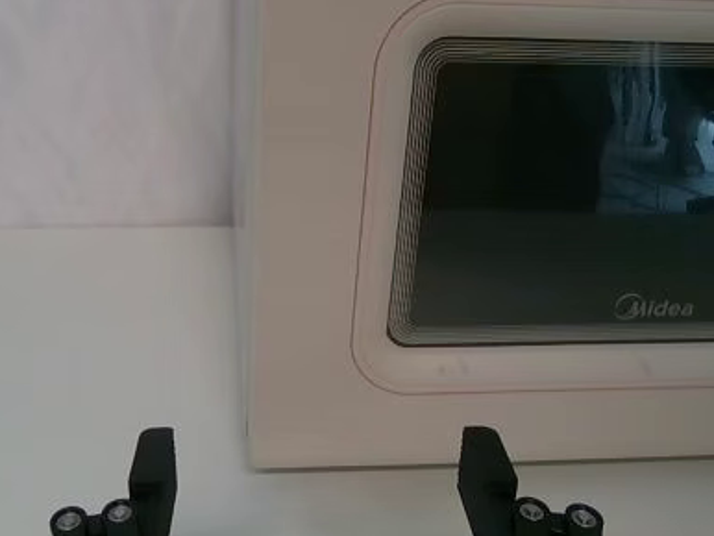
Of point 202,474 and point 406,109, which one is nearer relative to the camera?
point 406,109

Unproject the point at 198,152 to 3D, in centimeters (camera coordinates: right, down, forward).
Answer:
(-12.0, -8.7, 54.2)

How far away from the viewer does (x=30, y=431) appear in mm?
352

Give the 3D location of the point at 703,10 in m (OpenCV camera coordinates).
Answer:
(0.116, -0.087, 0.252)

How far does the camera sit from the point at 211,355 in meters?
0.420

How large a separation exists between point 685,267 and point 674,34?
3.90 inches

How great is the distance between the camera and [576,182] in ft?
0.932

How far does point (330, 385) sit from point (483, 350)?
0.064m

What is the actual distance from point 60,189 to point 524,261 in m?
0.378

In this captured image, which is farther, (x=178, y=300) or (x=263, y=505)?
(x=178, y=300)

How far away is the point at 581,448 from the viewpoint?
1.126 ft

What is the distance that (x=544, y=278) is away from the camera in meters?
0.303

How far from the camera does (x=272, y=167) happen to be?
0.837 feet

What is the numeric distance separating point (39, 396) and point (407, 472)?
191 millimetres

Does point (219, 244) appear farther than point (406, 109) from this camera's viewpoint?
Yes

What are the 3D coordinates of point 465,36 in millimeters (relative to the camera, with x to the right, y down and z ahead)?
(36, -78, 244)

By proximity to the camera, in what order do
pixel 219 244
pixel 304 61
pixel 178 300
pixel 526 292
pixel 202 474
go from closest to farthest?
pixel 304 61 → pixel 526 292 → pixel 202 474 → pixel 178 300 → pixel 219 244

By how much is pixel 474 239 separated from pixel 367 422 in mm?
92

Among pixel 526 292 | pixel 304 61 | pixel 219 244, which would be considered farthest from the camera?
pixel 219 244

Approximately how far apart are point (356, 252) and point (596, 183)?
0.310 ft

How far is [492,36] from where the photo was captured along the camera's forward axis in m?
0.246

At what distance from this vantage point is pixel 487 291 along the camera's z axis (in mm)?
301

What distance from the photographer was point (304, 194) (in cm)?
26.3
